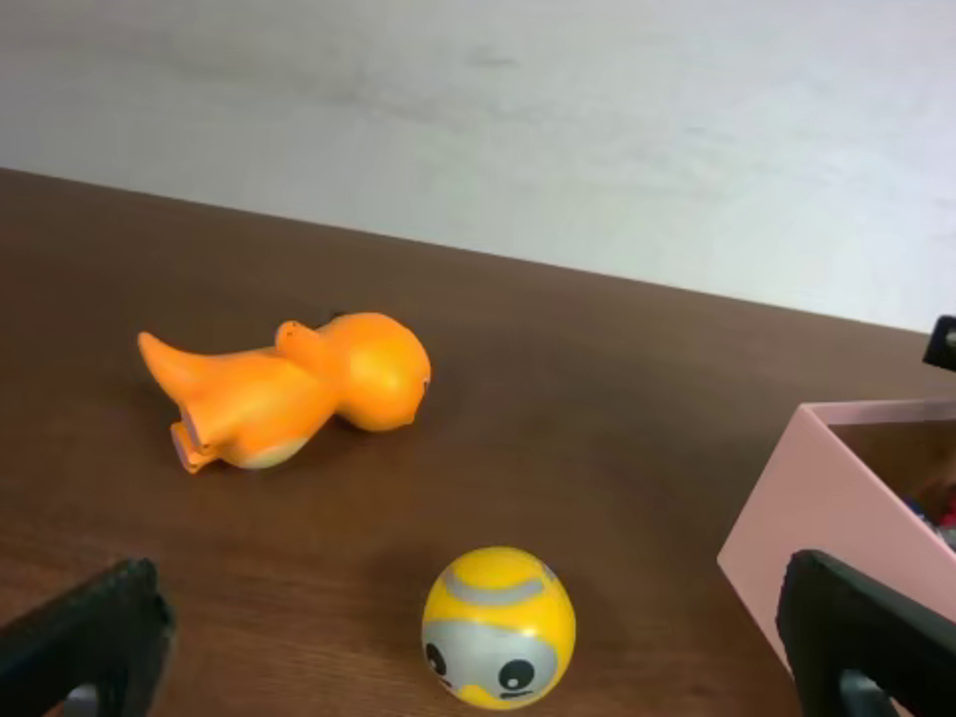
To drop the orange toy at (259, 397) out of the shot soonest, which way should the camera pan, right or left?
right

If the photo were mistakenly rotated 180 degrees and then flipped left-to-right, which side of centre would the orange toy at (259, 397) be on, left or right?
left

